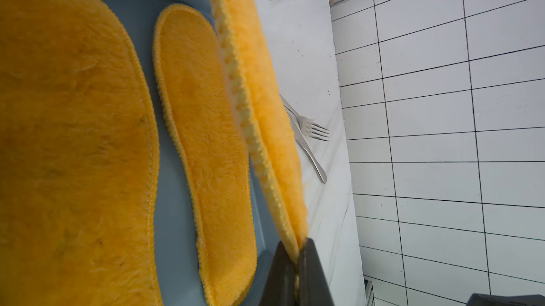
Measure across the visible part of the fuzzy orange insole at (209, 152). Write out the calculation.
Actual size ≈ 23.3 cm
Endpoints: (176, 4), (243, 299)
Size in the image = √((243 − 176)² + (299 − 4)²) = 303 px
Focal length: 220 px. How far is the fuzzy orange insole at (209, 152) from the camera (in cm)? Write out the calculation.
Depth = focal length × actual size / size in the image = 220 × 23.3 / 303 = 16.9 cm
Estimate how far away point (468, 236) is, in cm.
47.5
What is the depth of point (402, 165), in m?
0.532
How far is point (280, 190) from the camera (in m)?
0.073
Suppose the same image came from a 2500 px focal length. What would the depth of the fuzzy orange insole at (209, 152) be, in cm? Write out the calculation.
Depth = focal length × actual size / size in the image = 2500 × 23.3 / 303 = 192.2 cm
